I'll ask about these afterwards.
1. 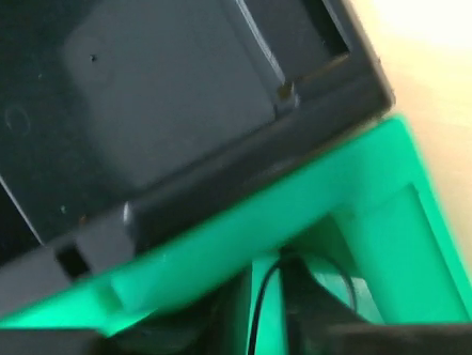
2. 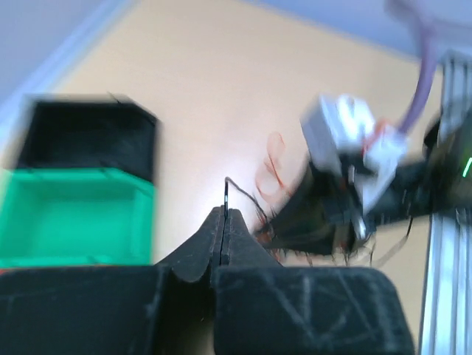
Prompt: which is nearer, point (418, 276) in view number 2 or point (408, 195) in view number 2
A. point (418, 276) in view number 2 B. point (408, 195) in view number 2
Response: B. point (408, 195) in view number 2

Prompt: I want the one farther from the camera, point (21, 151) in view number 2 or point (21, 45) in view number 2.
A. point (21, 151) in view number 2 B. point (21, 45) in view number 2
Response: B. point (21, 45) in view number 2

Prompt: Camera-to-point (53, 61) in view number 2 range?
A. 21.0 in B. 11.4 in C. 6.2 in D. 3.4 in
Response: A. 21.0 in

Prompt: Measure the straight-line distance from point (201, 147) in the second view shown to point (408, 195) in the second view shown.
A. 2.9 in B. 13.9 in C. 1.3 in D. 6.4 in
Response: B. 13.9 in

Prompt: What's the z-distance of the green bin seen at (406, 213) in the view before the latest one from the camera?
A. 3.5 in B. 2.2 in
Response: A. 3.5 in

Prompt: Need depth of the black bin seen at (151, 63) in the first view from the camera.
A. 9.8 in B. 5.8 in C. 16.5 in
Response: B. 5.8 in

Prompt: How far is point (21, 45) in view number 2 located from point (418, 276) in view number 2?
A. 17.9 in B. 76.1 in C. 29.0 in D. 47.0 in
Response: C. 29.0 in

